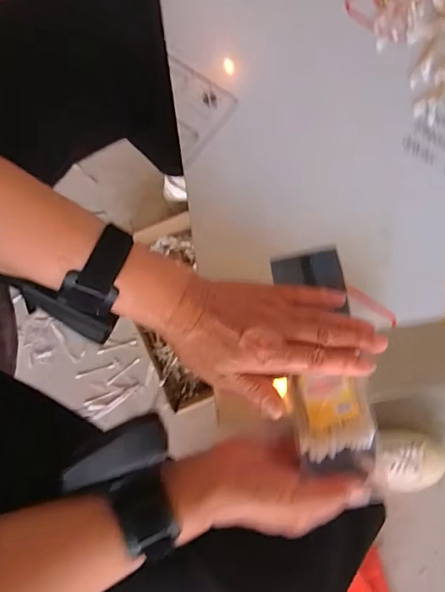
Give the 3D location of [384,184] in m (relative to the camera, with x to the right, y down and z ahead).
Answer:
(0.154, -0.104, 0.411)

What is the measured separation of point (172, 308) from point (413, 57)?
320 millimetres

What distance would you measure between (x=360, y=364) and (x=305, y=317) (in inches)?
2.20

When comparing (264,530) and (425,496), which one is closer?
(264,530)

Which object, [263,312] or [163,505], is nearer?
[163,505]

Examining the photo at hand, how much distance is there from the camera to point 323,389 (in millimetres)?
358

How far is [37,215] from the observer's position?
1.042 ft

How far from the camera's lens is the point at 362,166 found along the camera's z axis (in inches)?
16.54

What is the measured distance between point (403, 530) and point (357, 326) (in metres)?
0.59

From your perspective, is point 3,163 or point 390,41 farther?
point 390,41

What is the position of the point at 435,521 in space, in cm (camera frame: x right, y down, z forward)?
(37.0, 39.0, 72.9)

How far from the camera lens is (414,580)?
27.75 inches

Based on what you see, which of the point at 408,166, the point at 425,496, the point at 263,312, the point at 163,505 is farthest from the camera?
the point at 425,496

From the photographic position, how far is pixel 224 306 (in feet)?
1.16

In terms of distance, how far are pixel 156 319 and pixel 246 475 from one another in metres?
0.13

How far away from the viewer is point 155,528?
11.99 inches

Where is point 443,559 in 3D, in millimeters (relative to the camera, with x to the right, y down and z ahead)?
(373, 443, 706)

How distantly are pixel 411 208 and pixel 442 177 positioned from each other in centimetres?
3.8

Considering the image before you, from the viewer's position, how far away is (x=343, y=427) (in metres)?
0.35

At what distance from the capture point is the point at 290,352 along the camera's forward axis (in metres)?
0.33

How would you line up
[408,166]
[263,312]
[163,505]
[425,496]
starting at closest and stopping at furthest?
1. [163,505]
2. [263,312]
3. [408,166]
4. [425,496]

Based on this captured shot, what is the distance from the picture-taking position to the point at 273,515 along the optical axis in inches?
12.51
